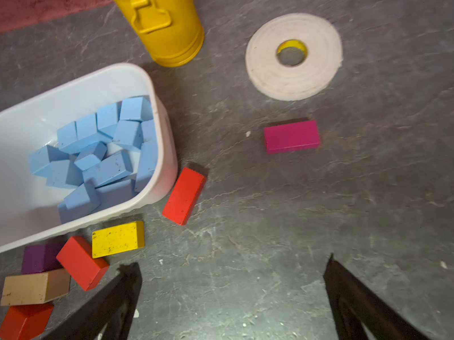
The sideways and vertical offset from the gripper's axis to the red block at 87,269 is 17.1 cm left and 11.5 cm down.
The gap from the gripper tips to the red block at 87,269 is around 22.4 cm.
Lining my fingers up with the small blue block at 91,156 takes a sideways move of 18.3 cm left.
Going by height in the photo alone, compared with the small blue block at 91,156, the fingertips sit lower.
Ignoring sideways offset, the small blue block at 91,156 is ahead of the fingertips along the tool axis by 16.2 cm.
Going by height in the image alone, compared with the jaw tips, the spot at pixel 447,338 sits lower.
